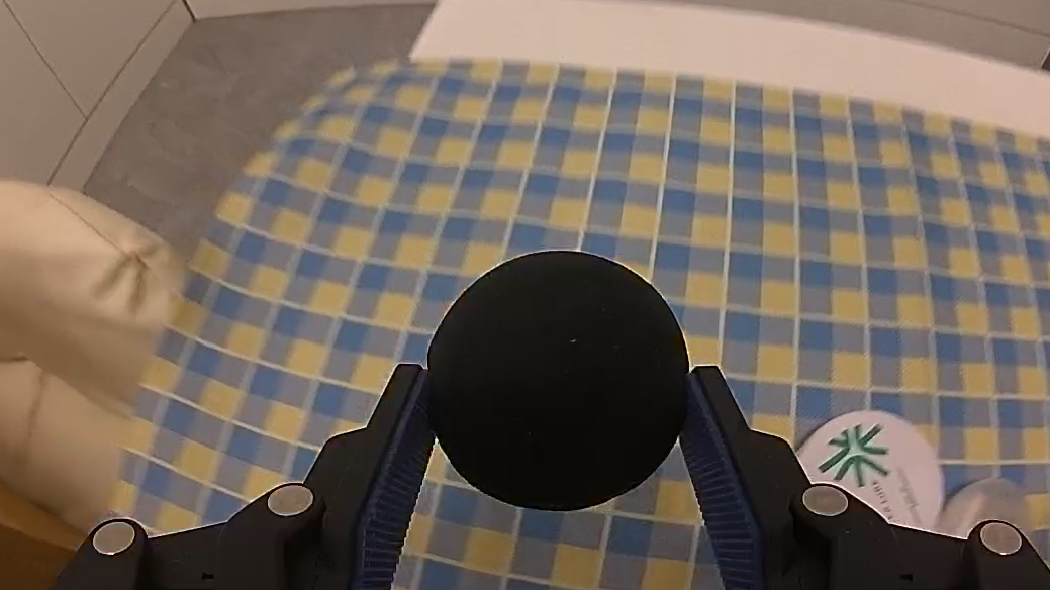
If someone said the black foam ball is to the right of the green logo in this photo, would they be right?
(A) yes (B) no
B
If a gripper meant to grasp the rightmost of the black foam ball or the green logo in the image slipped onto the other one, which did it end up grasping?
(A) the green logo (B) the black foam ball
B
Moving straight at a fixed speed, which of the black foam ball or the green logo would take the camera fewer seconds to touch?
(A) the black foam ball (B) the green logo
A
Would it be accurate to say the black foam ball is farther from the camera than the green logo?
(A) yes (B) no
B
